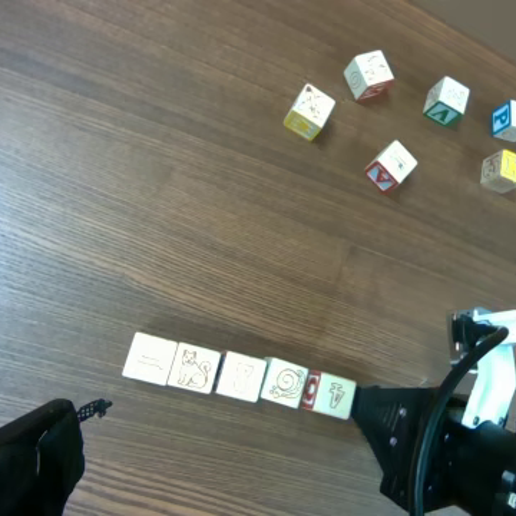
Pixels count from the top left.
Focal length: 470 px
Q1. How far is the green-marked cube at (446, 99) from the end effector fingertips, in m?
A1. 0.42

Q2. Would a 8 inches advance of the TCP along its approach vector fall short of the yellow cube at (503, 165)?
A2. yes

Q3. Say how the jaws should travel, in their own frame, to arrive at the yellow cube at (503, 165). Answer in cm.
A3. 19 to the right / 5 down / 38 forward

